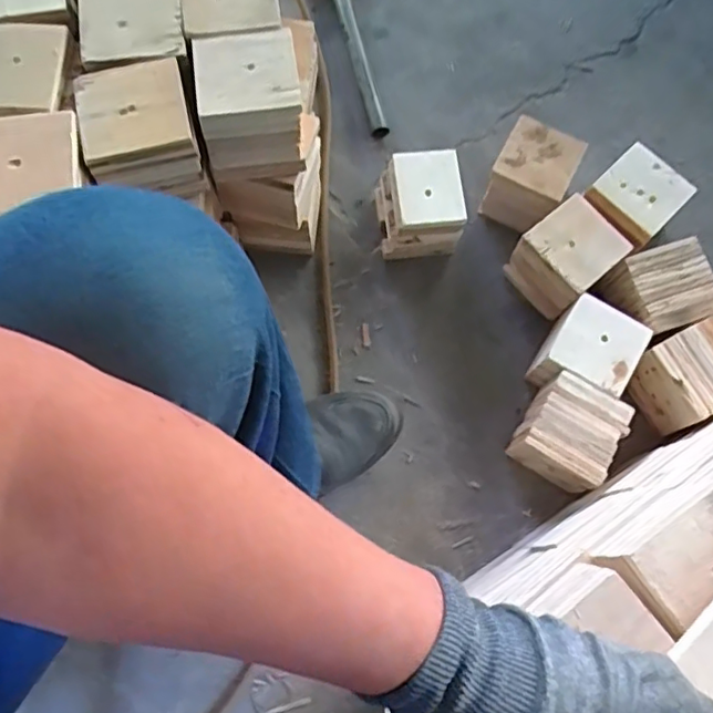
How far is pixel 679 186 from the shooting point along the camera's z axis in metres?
0.782

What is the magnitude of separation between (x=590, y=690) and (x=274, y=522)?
0.185 metres

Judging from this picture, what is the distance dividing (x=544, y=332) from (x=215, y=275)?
0.602 meters

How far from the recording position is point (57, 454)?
21.1cm

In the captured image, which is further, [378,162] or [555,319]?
[378,162]

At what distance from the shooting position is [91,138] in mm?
565

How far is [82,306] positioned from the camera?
264mm

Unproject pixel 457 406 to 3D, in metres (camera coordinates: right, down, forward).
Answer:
(0.123, 0.061, 0.793)

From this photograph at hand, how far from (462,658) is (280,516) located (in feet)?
0.388

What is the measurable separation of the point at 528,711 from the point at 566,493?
46.8cm

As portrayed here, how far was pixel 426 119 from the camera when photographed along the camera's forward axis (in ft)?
3.050

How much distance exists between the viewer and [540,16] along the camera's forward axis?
101.7cm

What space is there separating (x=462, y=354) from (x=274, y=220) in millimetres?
279

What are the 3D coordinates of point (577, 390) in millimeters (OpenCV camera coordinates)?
(237, 36, 700)

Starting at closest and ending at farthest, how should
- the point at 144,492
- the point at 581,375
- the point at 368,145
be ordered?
the point at 144,492 → the point at 581,375 → the point at 368,145

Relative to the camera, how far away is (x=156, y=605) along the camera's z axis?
24.2 cm

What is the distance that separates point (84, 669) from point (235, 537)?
1.844 ft

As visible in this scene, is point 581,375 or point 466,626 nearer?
point 466,626

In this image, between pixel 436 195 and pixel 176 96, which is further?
pixel 436 195

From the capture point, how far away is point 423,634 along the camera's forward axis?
301 mm

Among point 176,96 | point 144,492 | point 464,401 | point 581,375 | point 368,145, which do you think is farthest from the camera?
point 368,145

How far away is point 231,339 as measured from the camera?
0.976ft

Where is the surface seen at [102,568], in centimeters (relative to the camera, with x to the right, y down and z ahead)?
(-8.9, 7.4, 22.8)
